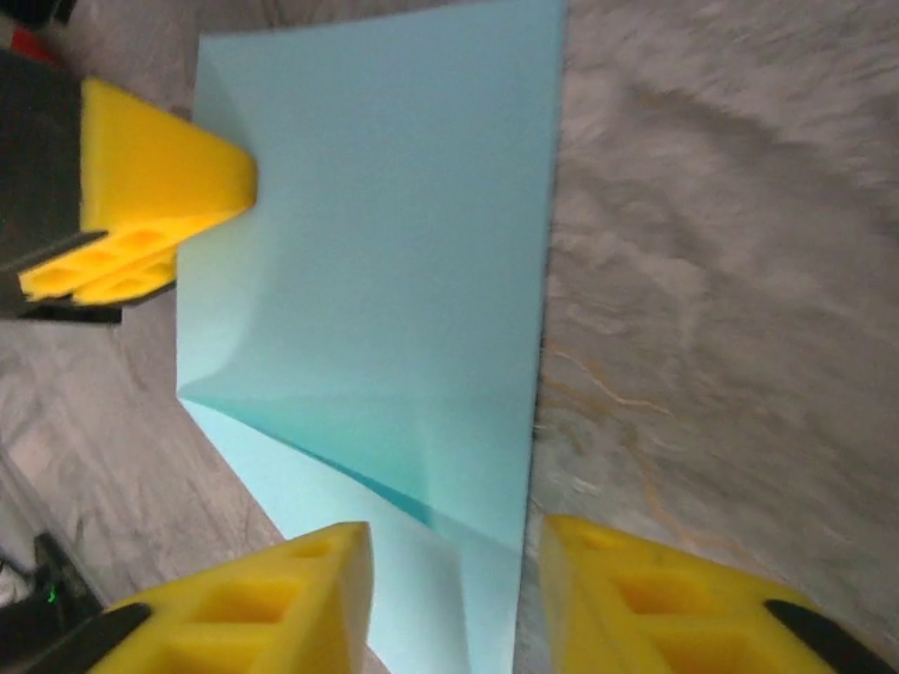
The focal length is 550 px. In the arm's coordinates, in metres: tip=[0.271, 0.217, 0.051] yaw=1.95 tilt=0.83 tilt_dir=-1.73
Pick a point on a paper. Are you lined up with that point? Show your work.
Paper: at (360, 316)
Going straight down, the gripper lands at: (578, 486)
Offset right in the image ≈ -0.060 m
Offset up in the image ≈ 0.038 m
Image right, in the arm's axes = (cos(yaw), sin(yaw)) = (cos(1.95), sin(1.95)) = (-0.370, 0.929)
Image up, in the arm's axes = (-sin(yaw), cos(yaw)) = (-0.929, -0.370)
Move = offset right × image right + offset up × image up = -0.060 × (-0.370, 0.929) + 0.038 × (-0.929, -0.370) = (-0.013, -0.070) m
Goal = tip + move = (0.271, 0.217) + (-0.013, -0.070) = (0.258, 0.147) m
Distance to move = √((-0.013)² + (-0.070)²) = 0.071 m
Lined up (within 0.02 m)? 0.071 ≥ 0.02, so no
